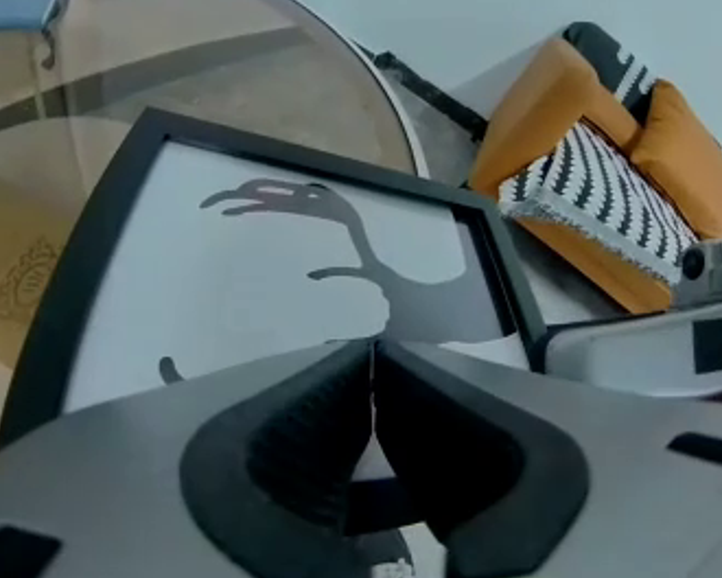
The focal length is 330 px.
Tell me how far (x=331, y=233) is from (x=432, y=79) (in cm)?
147.7

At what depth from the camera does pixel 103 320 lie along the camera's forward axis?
10.8 cm

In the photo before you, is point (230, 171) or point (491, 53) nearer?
point (230, 171)

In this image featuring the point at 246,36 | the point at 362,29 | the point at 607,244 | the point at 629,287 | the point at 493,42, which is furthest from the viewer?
the point at 362,29

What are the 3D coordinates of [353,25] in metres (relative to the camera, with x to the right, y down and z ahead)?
(-0.043, -1.173, 1.180)

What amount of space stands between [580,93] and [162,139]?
0.780 m

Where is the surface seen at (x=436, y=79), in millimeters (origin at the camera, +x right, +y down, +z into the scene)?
(345, -915, 1254)

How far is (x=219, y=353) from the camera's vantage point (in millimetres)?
120

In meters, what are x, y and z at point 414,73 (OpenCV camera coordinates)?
(0.247, -0.959, 1.268)

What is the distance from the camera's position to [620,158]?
0.834m

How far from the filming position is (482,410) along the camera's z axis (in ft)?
0.245

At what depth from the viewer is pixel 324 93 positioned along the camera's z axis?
227 mm

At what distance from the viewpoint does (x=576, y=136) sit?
0.752 meters

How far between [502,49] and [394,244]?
1397mm

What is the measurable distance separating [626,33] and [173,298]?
156.3cm

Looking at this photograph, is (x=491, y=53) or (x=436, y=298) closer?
(x=436, y=298)

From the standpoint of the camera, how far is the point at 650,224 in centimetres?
69.9

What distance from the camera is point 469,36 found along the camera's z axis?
1049 mm

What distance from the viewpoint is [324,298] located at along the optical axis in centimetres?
13.3

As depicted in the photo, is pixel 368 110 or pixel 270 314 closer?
pixel 270 314

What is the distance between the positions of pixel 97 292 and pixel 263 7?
14.29 inches

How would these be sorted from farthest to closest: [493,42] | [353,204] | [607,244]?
[493,42], [607,244], [353,204]

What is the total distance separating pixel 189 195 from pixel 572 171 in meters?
0.827
